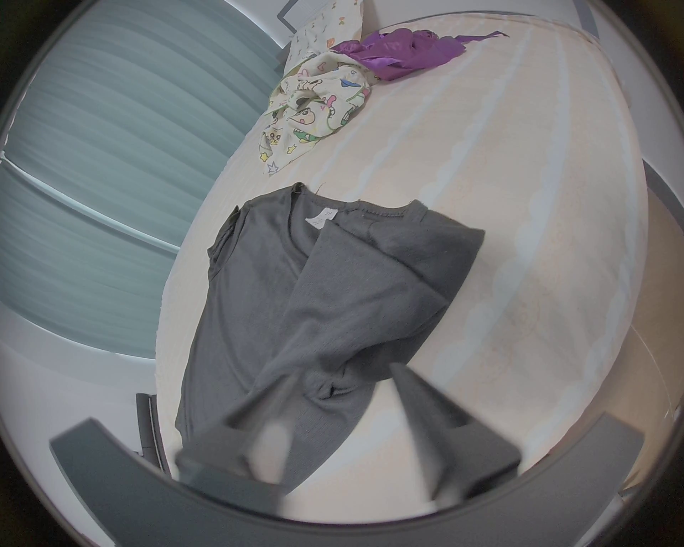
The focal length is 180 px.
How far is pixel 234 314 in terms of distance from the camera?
0.769 ft

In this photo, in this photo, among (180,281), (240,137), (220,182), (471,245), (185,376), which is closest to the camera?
(471,245)

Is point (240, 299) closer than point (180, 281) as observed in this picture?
Yes

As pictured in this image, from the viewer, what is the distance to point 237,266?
0.27 meters

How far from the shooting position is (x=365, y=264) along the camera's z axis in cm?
12.4

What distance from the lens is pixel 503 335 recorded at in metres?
0.08

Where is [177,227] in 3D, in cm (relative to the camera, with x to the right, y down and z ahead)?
(-132.4, -37.2, 115.9)

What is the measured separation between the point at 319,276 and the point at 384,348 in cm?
7.3

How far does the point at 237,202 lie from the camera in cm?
40.9

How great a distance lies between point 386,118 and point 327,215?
15.7 centimetres

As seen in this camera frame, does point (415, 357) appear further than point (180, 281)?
No

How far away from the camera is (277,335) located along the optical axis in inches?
6.68

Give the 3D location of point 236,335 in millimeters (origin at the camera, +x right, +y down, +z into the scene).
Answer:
(-141, 82, 218)

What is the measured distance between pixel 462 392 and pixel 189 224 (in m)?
1.79

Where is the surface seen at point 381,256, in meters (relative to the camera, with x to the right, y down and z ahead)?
(0.026, -0.011, 0.119)

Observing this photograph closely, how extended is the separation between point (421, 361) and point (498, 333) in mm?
48

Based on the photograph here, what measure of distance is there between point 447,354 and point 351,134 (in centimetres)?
27.7

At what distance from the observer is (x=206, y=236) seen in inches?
20.09

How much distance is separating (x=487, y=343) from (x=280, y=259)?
0.20 metres

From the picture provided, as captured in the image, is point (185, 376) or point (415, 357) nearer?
point (415, 357)

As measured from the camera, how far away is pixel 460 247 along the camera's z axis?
0.10m

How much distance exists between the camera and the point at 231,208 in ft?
1.39

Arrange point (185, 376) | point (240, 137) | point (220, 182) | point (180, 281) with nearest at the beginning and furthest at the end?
1. point (185, 376)
2. point (180, 281)
3. point (220, 182)
4. point (240, 137)
